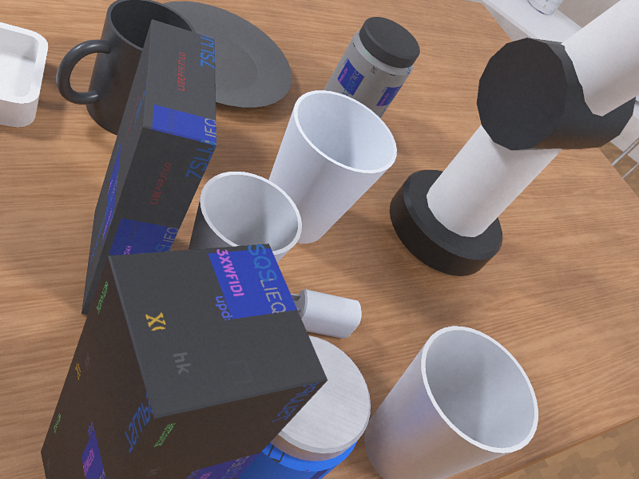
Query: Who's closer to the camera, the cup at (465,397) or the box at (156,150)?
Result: box
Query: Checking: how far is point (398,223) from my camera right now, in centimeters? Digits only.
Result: 64.1
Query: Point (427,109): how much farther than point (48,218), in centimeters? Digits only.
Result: 32.9
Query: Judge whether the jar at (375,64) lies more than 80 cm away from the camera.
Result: nope
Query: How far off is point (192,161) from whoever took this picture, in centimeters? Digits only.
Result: 35.6
